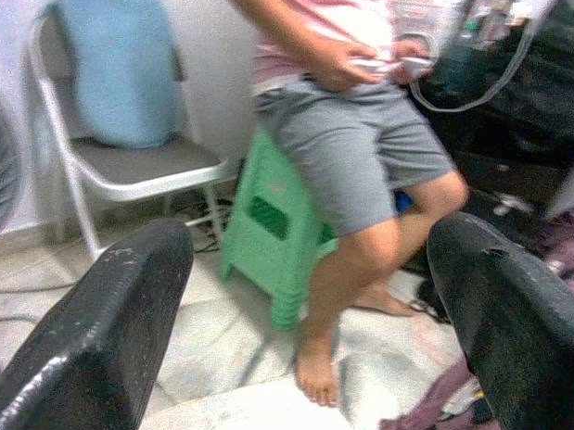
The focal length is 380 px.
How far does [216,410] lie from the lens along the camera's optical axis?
2.817ft

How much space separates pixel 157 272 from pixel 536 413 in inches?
2.88

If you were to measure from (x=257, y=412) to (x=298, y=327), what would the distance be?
27.3 cm

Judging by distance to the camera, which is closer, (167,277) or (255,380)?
(167,277)

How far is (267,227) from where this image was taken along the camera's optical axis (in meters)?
1.03

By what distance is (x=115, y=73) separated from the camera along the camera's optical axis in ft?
3.20

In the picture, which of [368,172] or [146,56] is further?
[146,56]

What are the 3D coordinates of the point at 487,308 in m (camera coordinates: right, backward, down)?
(0.040, -0.074, 0.019)

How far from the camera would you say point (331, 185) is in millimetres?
765

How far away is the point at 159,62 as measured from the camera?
41.57 inches

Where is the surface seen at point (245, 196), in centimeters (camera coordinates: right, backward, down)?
(-11.6, -105.3, -4.9)

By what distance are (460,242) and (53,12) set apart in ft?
3.69

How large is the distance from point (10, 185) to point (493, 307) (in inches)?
18.69

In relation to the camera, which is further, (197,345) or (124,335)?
(197,345)

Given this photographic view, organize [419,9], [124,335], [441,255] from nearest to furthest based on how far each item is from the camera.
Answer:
[124,335]
[441,255]
[419,9]

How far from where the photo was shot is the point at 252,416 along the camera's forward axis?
2.837ft

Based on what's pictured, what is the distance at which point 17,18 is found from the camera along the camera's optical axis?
90.0 centimetres

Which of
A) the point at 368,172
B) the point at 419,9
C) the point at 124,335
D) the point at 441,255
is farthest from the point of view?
the point at 419,9

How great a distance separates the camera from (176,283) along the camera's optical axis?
0.295 feet

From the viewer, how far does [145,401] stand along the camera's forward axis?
0.08 meters

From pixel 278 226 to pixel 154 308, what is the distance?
0.94 m

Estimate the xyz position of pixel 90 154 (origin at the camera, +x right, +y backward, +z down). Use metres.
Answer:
(-0.502, -0.963, -0.155)

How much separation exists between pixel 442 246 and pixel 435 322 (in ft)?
4.15
